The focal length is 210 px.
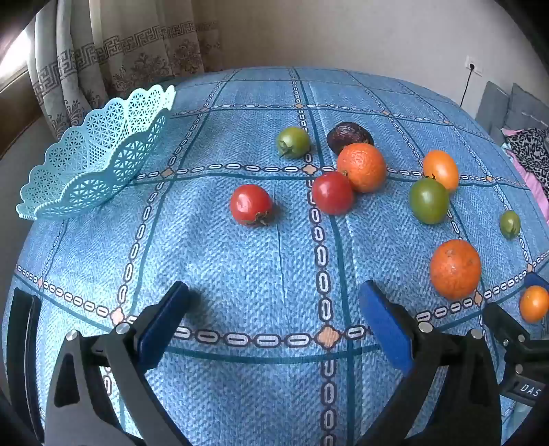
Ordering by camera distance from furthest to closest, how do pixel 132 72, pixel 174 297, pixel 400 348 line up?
pixel 132 72
pixel 174 297
pixel 400 348

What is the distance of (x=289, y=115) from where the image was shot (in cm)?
23.0

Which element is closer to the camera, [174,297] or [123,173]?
[174,297]

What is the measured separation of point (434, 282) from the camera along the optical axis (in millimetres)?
100

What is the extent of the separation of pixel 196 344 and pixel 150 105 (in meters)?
0.27

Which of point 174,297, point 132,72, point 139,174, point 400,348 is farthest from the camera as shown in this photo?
point 132,72

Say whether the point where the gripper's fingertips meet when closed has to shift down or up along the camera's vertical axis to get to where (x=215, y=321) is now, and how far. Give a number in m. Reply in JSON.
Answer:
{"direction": "down", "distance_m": 0.018}

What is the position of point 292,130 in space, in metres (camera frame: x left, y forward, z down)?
(-0.017, 0.167, -0.081)

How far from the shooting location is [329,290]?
11.3 centimetres

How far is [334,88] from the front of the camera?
0.29m

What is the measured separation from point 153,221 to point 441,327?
0.699ft

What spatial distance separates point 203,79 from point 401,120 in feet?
1.23

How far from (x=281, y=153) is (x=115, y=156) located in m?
0.13

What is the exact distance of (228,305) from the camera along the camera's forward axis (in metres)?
0.11

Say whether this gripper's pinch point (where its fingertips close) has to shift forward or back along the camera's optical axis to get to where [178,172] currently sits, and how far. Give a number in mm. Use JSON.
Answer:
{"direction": "forward", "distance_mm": 41}

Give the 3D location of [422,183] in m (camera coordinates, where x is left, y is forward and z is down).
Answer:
(-0.109, 0.125, -0.031)

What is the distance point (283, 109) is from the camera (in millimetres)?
238

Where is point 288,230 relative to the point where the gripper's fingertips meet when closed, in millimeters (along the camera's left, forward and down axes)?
(-10, 7, -32)

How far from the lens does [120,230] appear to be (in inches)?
5.38

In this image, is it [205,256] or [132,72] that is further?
[132,72]

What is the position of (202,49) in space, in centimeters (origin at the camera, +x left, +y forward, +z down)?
(34.3, 71.5, -84.9)

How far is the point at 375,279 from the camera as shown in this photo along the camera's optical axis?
4.52 inches

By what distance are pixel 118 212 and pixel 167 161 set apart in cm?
7.0

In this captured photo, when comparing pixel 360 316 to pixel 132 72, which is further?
pixel 132 72

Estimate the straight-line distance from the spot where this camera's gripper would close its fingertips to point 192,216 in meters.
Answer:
0.07

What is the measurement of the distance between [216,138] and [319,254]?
15.7 cm

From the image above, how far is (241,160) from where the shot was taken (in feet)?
0.58
